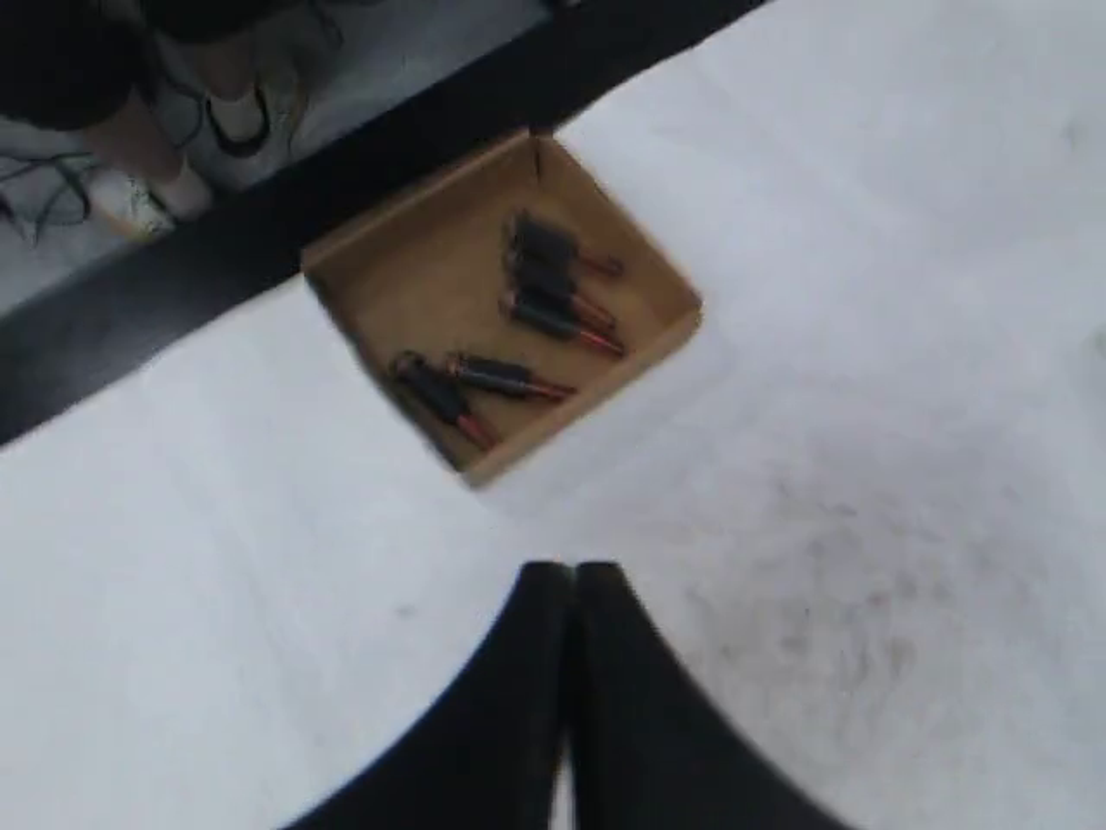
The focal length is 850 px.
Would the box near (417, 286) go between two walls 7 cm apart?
Nope.
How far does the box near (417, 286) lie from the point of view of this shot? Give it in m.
It's about 0.488 m away.
